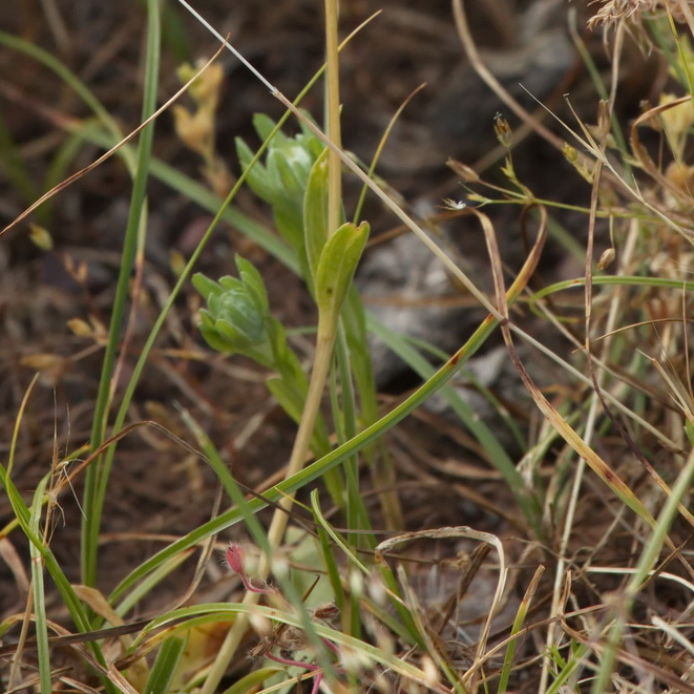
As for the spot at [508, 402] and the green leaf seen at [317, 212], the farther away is the spot at [508, 402].
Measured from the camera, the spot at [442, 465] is 11.7 inches away.
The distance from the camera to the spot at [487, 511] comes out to 11.7 inches.
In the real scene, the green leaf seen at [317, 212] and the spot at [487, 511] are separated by 2.5 inches, point to point.
